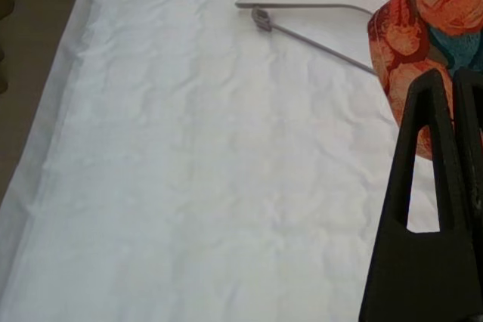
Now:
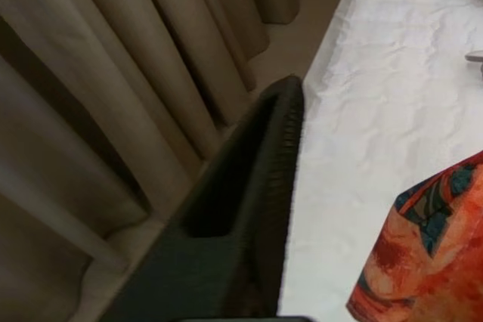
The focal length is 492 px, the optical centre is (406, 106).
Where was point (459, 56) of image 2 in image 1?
[230, 4]
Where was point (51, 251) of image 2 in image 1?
out of view
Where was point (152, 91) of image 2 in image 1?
out of view
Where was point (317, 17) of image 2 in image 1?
out of view
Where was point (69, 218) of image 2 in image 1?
out of view
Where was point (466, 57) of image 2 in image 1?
[237, 5]
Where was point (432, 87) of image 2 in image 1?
[205, 36]
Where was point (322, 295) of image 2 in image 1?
[111, 248]
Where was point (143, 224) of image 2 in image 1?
out of view
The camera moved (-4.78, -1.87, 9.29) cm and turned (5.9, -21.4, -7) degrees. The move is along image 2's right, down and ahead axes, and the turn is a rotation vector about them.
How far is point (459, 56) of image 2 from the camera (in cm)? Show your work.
Match in image 1: (230, 4)
Lens distortion: small
Corrected for the turn = (230, 4) rotated by (-5.9, 21.4, 7) degrees = (431, 52)
Parallax in x = 431 − 459 = -28 px
Pixels from centre = 431 − 406 = 25 px
Depth = (focal length × move right − pixels from centre × move ahead) / parallax = (492 × (-4.78) − 25 × 9.29) / (-28) = (-2351.76 − 232.25) / (-28) = -2584.01 / (-28) = 92.3 cm
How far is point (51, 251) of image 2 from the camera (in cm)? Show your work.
Match in image 1: out of view, so can't triangulate
Estimated depth ≈ 118.3 cm
